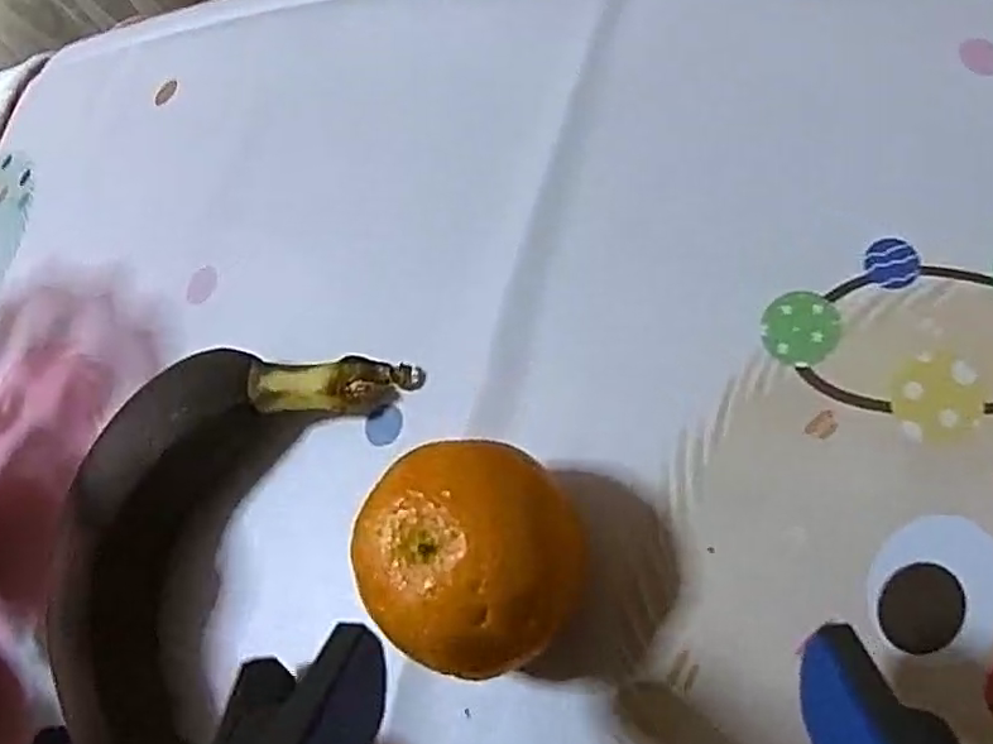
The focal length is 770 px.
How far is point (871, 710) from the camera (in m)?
0.10
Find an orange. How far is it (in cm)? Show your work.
Pixel: (466, 541)
Edge pixels: (385, 473), (552, 639)
Size in the image = √((552 - 385)² + (639 - 473)²) = 235 px
Real size ≈ 4.4 cm
Depth = focal length · real size / size in the image = 770 · 4.4 / 235 = 14.4 cm
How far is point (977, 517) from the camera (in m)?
0.14
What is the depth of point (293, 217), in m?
0.21
